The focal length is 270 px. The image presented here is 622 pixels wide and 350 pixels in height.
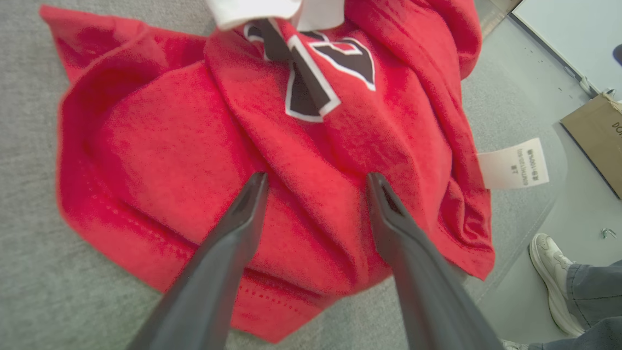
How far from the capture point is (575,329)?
61.3cm

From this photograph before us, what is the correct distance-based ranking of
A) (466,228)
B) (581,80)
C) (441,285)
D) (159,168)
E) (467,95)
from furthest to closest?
(581,80) > (467,95) > (466,228) > (159,168) > (441,285)

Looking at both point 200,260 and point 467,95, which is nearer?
point 200,260

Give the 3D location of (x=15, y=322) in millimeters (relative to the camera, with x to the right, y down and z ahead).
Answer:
(-77, 39, 64)

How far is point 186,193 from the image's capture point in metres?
0.09

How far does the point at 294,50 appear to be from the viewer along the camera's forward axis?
9.4 cm

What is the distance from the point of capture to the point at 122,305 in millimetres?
77

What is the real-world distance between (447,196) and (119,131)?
0.498ft

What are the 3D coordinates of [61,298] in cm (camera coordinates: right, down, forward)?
(-6.9, 3.5, 7.1)

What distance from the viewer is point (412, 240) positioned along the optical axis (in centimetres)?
7.6

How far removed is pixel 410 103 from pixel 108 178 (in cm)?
12.2

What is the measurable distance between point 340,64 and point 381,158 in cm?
3.8

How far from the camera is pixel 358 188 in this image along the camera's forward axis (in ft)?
0.33

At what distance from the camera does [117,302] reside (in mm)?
77

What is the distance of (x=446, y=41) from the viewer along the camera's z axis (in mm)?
150

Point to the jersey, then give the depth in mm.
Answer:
[178, 153], 91 mm

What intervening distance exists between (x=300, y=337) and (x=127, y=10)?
0.530 feet

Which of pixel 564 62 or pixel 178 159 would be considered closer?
pixel 178 159
